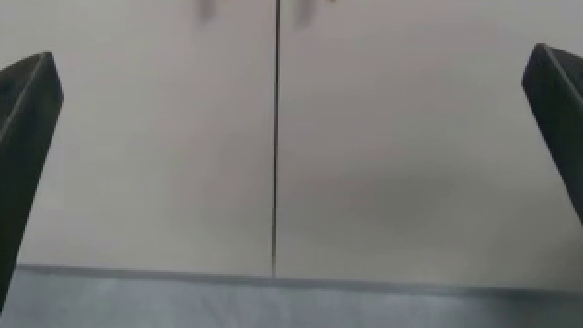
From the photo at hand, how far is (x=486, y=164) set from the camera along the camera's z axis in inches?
24.87

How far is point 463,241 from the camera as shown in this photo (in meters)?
0.74

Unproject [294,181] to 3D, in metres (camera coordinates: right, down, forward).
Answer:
(0.002, 0.016, 0.647)

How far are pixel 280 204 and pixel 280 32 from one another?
22.7 centimetres

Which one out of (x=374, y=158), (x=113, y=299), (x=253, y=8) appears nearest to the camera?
(x=253, y=8)

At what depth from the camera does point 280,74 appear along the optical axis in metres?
0.54

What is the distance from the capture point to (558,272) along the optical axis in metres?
0.79

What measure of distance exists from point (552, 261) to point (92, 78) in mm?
557

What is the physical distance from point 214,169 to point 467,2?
286mm

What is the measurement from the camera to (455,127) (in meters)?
0.59

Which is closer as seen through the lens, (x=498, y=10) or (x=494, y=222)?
(x=498, y=10)

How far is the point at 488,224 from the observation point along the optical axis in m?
0.71

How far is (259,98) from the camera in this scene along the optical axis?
21.90 inches

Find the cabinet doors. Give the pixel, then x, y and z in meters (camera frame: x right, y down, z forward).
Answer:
(290, 32), at (-0.001, -0.106, 0.502)

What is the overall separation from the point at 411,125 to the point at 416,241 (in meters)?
0.19

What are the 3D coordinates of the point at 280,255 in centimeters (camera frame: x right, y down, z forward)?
(-1.3, 10.3, 75.0)

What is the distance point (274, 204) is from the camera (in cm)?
67.5

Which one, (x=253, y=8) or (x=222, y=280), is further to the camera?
(x=222, y=280)
